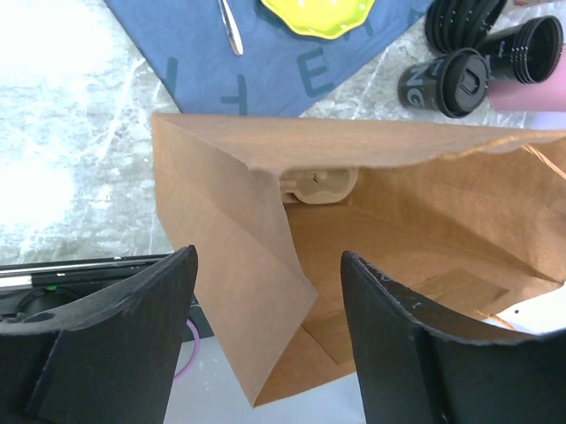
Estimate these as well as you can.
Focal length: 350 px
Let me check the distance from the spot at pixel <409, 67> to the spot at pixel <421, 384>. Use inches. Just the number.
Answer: 21.7
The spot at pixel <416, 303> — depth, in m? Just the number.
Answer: 0.087
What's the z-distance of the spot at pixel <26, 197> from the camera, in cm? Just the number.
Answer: 35.5
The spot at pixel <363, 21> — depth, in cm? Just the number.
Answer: 44.5
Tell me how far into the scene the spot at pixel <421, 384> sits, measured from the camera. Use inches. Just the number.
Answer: 2.5
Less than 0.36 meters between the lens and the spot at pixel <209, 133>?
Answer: Yes
